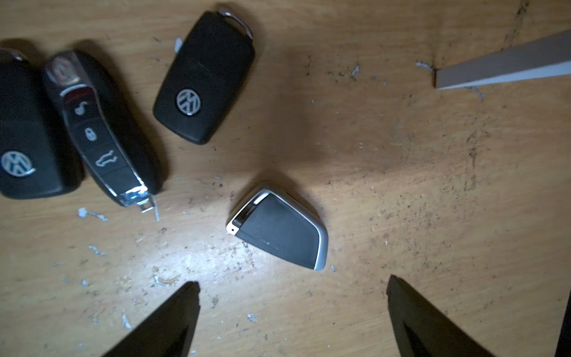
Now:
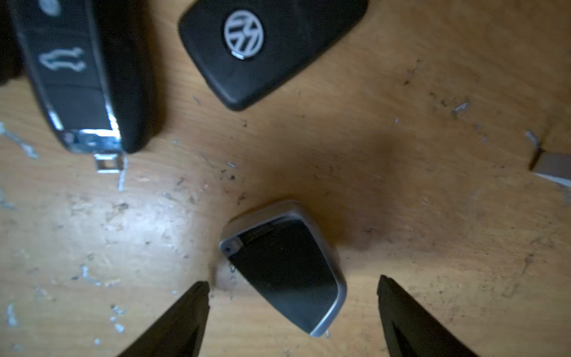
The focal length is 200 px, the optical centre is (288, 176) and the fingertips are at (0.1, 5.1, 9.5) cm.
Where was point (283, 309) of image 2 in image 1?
[289, 259]
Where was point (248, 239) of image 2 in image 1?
[244, 219]
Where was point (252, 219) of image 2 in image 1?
[241, 205]
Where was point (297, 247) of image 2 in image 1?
[277, 212]
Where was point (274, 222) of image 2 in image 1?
[255, 201]
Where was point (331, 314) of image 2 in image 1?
[322, 250]
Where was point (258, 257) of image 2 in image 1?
[254, 228]
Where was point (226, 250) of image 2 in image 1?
[231, 231]
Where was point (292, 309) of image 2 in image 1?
[295, 256]
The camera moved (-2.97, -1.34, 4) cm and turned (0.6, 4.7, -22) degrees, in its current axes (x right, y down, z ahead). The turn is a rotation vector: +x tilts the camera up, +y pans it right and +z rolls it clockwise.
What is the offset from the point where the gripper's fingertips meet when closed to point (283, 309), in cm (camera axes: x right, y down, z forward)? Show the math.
Same point in image 1: (289, 259)
Lens distortion: small
Corrected for the turn = (289, 259) rotated by (-0.6, -4.7, 22) degrees = (241, 253)
Shift in y = 253 - 309 = -56 px
Pixels from centre = 253 - 176 = 77 px
Depth = (focal length · move down - pixels from centre · move ahead) / shift = (200 · (-1.34) - 77 · 4) / (-56) = (-268 - 308) / (-56) = -576 / (-56) = 10.3 cm
Right of the camera ≈ -0.3 cm
Down from the camera ≈ 6.4 cm
Offset = (right, down, depth) - fingertips = (-0.3, 6.4, 10.3) - (0.1, 5.1, 9.5) = (-0.4, 1.3, 0.8) cm
Is that point where the fingertips would close? maybe
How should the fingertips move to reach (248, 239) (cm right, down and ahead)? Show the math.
Same point in image 1: (244, 219)
Lens distortion: small
Corrected for the turn = (244, 219) rotated by (-0.6, -4.7, 22) degrees = (213, 199)
Shift in y = 199 - 239 = -40 px
Pixels from centre = 199 - 176 = 23 px
Depth = (focal length · move down - pixels from centre · move ahead) / shift = (200 · (-1.34) - 23 · 4) / (-40) = (-268 - 92) / (-40) = -360 / (-40) = 9.0 cm
Right of the camera = (x - centre x) · depth / focal length = (248 - 288) · 9.0 / 200 = -1.8 cm
Down from the camera = (y - centre y) · depth / focal length = (239 - 176) · 9.0 / 200 = 2.8 cm
Offset = (right, down, depth) - fingertips = (-1.8, 2.8, 9.0) - (0.1, 5.1, 9.5) = (-1.9, -2.3, -0.5) cm
Is that point where the fingertips would close? no
